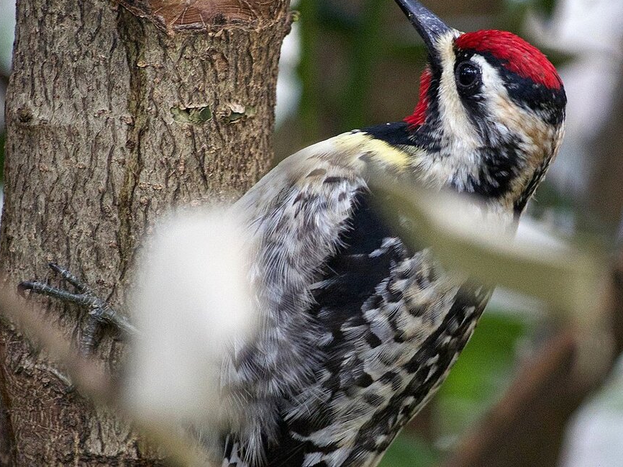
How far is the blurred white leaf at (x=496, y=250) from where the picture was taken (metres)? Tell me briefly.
Roughly 0.274 m from the viewpoint.
